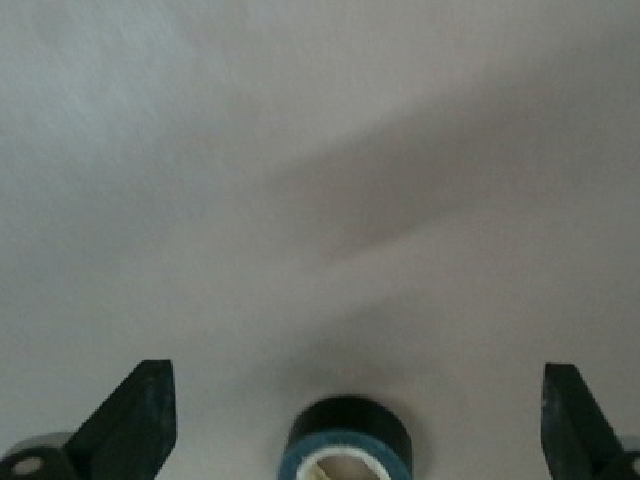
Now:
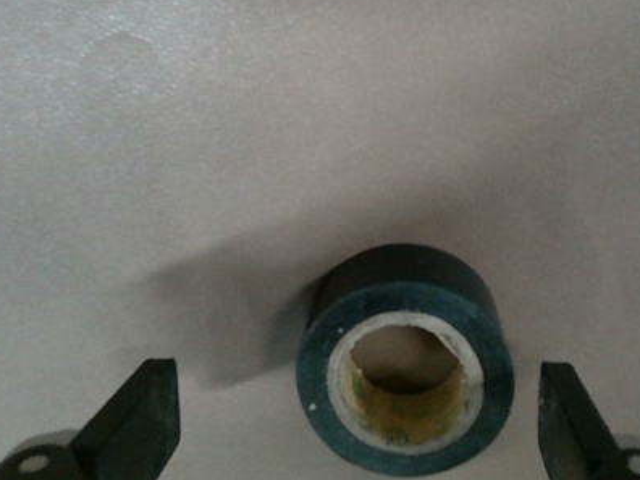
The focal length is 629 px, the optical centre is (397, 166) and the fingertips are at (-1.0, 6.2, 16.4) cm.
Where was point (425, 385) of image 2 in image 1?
out of view
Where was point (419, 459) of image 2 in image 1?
out of view
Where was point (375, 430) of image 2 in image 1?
out of view
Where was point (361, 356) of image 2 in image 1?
[322, 465]
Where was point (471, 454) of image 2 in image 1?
out of view
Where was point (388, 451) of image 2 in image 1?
out of view
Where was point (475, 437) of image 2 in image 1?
out of view
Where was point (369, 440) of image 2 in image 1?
out of view
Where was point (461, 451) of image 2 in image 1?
out of view
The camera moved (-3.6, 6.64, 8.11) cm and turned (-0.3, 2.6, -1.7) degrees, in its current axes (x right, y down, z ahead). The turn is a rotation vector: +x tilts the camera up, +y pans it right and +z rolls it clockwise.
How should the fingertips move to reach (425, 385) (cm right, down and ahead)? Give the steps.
Match in image 1: out of view, so can't triangulate
Estimated depth ≈ 16.3 cm
Right of the camera = (x - centre x) × depth / focal length = (425 - 397) × 16.3 / 629 = 0.7 cm
Down from the camera = (y - centre y) × depth / focal length = (385 - 166) × 16.3 / 629 = 5.7 cm
From the fingertips = (right, down, depth) - fingertips = (0.7, 5.7, 16.3) - (-1.0, 6.2, 16.4) = (1.7, -0.5, -0.1) cm
Is that point where the fingertips would close? yes
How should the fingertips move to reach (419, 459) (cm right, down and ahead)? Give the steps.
Match in image 1: out of view, so can't triangulate
Estimated depth ≈ 14.8 cm
Right of the camera = (x - centre x) × depth / focal length = (419 - 397) × 14.8 / 629 = 0.5 cm
Down from the camera = (y - centre y) × depth / focal length = (459 - 166) × 14.8 / 629 = 6.9 cm
From the fingertips = (right, down, depth) - fingertips = (0.5, 6.9, 14.8) - (-1.0, 6.2, 16.4) = (1.5, 0.7, -1.6) cm
Is that point where the fingertips would close? yes
